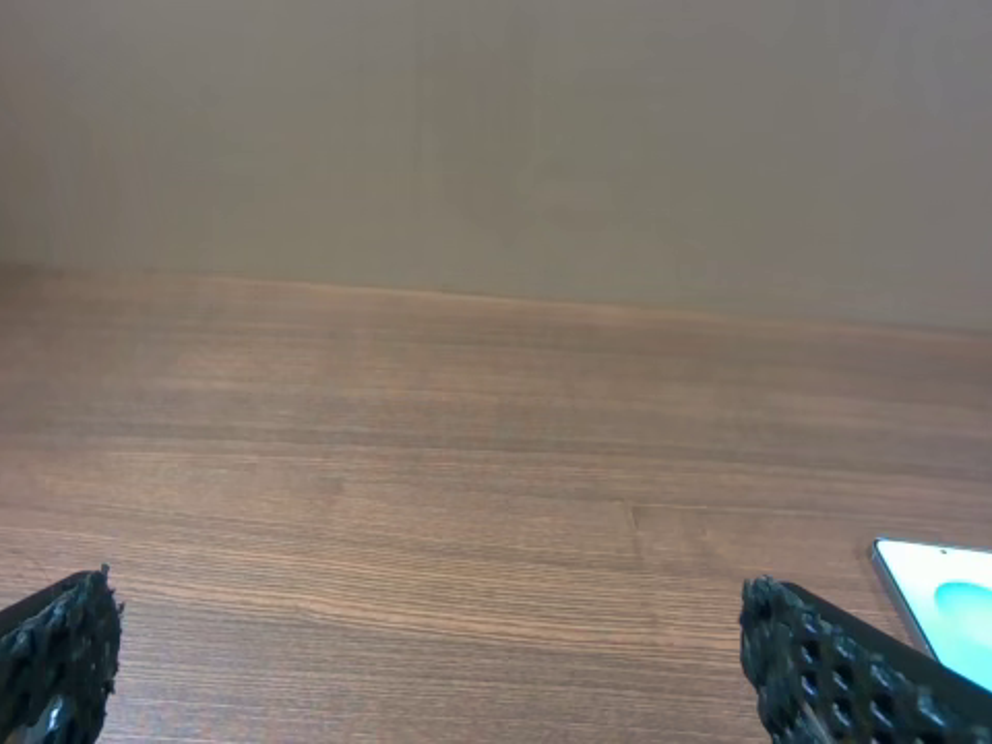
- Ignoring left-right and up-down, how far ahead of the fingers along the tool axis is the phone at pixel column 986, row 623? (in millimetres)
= 155
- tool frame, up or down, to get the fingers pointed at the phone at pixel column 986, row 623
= down
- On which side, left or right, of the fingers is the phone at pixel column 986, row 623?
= right
